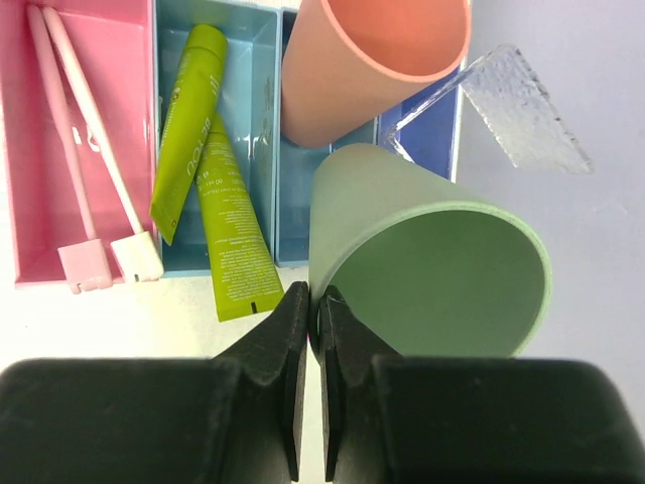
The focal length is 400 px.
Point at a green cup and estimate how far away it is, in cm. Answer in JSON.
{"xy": [439, 269], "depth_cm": 19.2}
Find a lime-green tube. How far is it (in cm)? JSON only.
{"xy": [196, 91], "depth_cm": 24.8}
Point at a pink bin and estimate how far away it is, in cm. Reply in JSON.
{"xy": [111, 32], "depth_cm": 26.5}
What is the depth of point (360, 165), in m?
0.194
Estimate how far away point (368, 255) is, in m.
0.209
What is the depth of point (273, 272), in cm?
26.0
